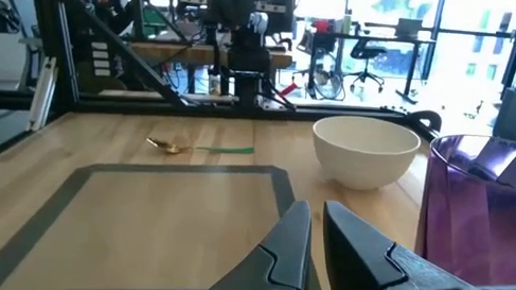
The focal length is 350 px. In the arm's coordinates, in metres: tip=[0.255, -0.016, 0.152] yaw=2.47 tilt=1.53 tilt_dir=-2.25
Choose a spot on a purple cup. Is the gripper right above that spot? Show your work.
Purple cup: at (510, 199)
Spot straight below the gripper: below the picture
Offset right in the picture: about 0.099 m
Offset up in the picture: about 0.056 m
Picture right, in the arm's axes = (cos(yaw), sin(yaw)) = (cos(2.47), sin(2.47)) = (-0.783, 0.622)
Picture up, in the arm's axes = (-sin(yaw), cos(yaw)) = (-0.622, -0.783)
Move = offset right * picture right + offset up * picture up = 0.099 * (-0.783, 0.622) + 0.056 * (-0.622, -0.783) = (-0.112, 0.018) m
Target = tip + move = (0.255, -0.016) + (-0.112, 0.018) = (0.143, 0.002) m
Distance to move = sqrt((-0.112)^2 + 0.018^2) = 0.113 m
Lined up (within 0.02 m)? 0.113 >= 0.02, so no
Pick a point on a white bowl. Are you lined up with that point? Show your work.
White bowl: at (352, 161)
Spot straight below the gripper: below the picture
Offset right in the picture: about 0.073 m
Offset up in the picture: about 0.319 m
Picture right, in the arm's axes = (cos(yaw), sin(yaw)) = (cos(2.47), sin(2.47)) = (-0.783, 0.622)
Picture up, in the arm's axes = (-sin(yaw), cos(yaw)) = (-0.622, -0.783)
Move = offset right * picture right + offset up * picture up = 0.073 * (-0.783, 0.622) + 0.319 * (-0.622, -0.783) = (-0.256, -0.204) m
Target = tip + move = (0.255, -0.016) + (-0.256, -0.204) = (-0.001, -0.220) m
Distance to move = sqrt((-0.256)^2 + (-0.204)^2) = 0.327 m
Lined up (within 0.02 m)? 0.327 >= 0.02, so no
